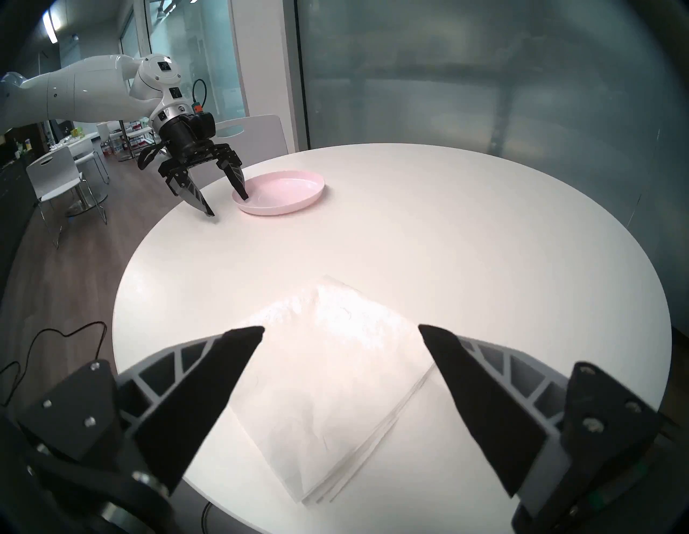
Operator: Can the hand, opened 93 mm, get around the napkin at [333, 371]?
Robot: no
Operator: Of the two, the napkin at [333, 371] and the pink plate at [283, 192], which one is farther back?
Robot: the pink plate
